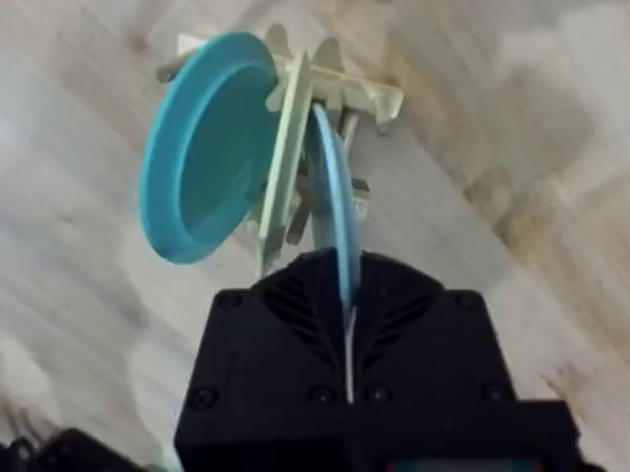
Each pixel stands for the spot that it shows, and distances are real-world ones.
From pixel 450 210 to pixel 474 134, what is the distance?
0.052 m

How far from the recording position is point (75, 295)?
1.205ft

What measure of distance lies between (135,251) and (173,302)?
0.048m

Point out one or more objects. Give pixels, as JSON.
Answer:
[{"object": "blue plate", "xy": [328, 197]}]

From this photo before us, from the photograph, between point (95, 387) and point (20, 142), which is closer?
point (20, 142)

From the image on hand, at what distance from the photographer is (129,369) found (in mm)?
399

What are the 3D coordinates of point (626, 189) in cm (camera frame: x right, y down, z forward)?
(19.9, -3.0, 29.5)

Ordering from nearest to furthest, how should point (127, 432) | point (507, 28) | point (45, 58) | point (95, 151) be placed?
point (507, 28) < point (45, 58) < point (95, 151) < point (127, 432)

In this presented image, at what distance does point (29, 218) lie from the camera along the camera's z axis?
0.338 metres

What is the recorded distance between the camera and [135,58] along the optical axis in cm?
28.1

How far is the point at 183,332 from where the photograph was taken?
377mm

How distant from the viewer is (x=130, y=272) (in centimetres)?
35.3

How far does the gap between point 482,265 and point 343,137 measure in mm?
135

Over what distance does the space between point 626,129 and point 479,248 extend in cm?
11.4

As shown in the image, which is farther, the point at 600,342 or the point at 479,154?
the point at 600,342

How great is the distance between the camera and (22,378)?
0.411m

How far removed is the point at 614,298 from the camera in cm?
33.5

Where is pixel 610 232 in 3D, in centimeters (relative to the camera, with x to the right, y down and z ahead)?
(19.8, -0.2, 31.0)
